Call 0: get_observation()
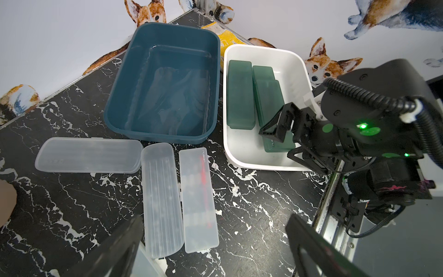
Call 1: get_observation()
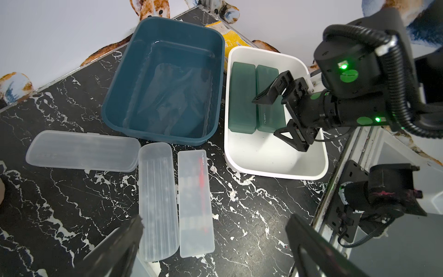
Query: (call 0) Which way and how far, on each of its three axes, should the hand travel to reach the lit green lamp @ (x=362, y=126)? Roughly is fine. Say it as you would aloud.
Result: Right: thirteen centimetres, then up: three centimetres, then forward: seven centimetres
